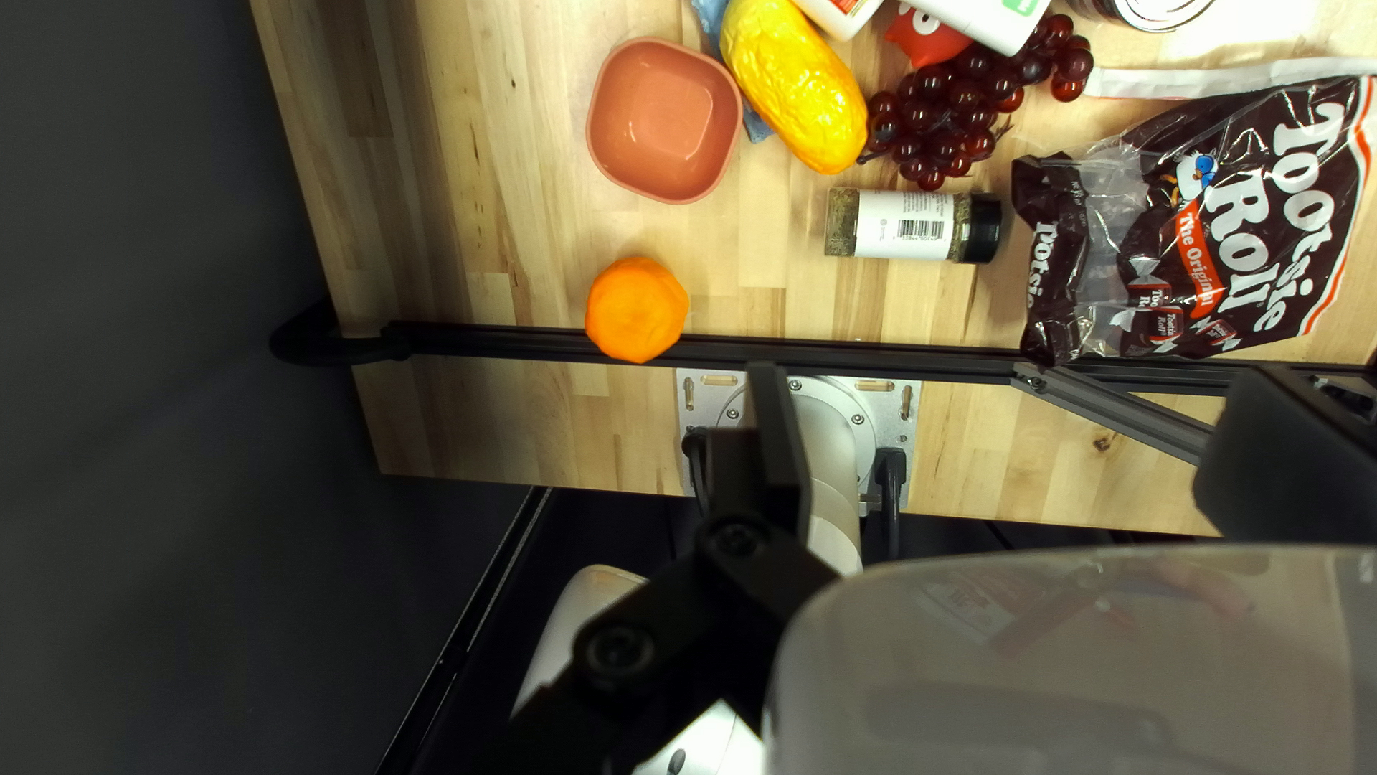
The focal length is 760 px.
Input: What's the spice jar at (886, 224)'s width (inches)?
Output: 1.6
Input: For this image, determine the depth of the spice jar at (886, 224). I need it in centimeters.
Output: 47.3
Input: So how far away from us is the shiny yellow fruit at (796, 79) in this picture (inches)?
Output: 17.2
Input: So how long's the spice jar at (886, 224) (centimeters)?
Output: 10.6
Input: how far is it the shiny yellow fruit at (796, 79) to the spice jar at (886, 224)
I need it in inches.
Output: 4.1
